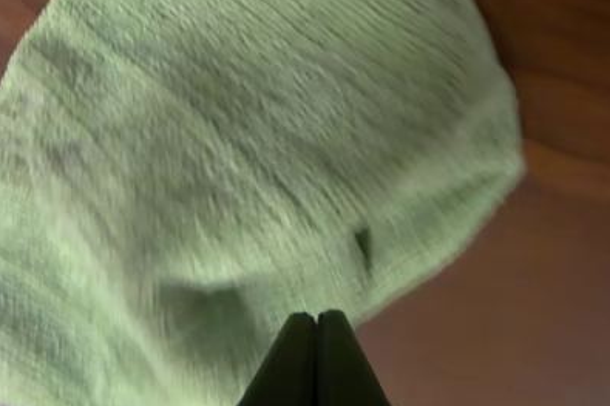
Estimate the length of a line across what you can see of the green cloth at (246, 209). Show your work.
Physical span ≈ 18.0 cm
Edges: (21, 43), (377, 307)
Span in the image = √((377 − 21)² + (307 − 43)²) = 443 px
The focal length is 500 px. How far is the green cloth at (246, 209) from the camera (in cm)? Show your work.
Distance = focal length × physical span / span in the image = 500 × 18.0 / 443 = 20.3 cm
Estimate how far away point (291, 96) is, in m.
0.201
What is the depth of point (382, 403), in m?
0.063
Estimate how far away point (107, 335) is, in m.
0.204
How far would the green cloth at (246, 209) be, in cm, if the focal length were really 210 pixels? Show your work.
Distance = focal length × physical span / span in the image = 210 × 18.0 / 443 = 8.5 cm
